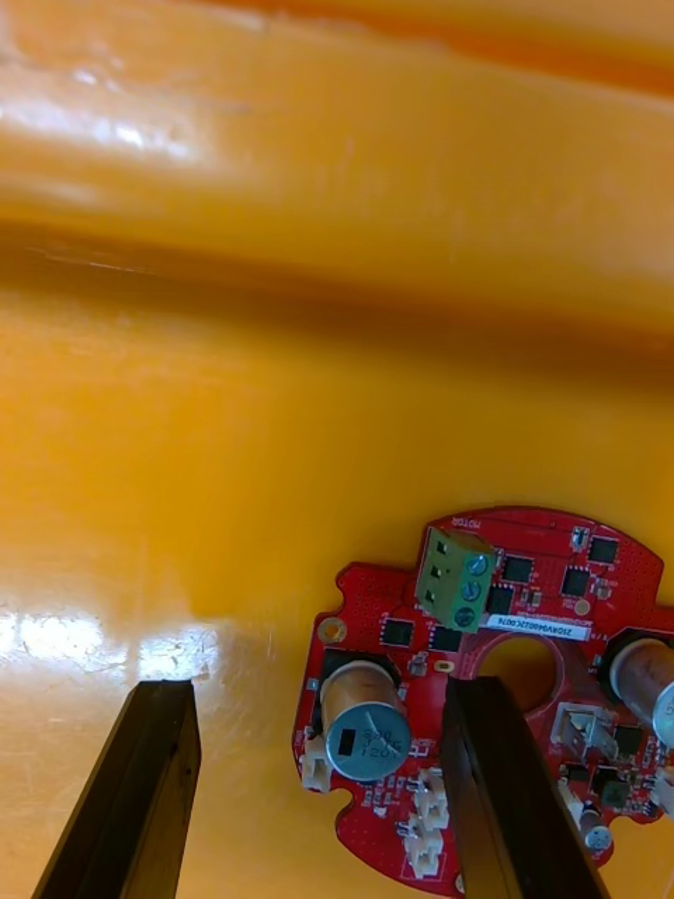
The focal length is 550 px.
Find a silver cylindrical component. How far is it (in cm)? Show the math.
Location: (364, 719)
Edges: (323, 726), (405, 715)
Apparent size = sqrt((405 - 323)**2 + (726 - 715)**2) = 83 px
True size ~ 1.5 cm
Depth = focal length * true size / apparent size = 550 * 1.5 / 83 = 9.9 cm
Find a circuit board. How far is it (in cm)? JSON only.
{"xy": [576, 587], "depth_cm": 11.7}
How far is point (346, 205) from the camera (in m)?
0.099
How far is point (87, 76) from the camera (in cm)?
9.1
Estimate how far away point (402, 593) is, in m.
0.116
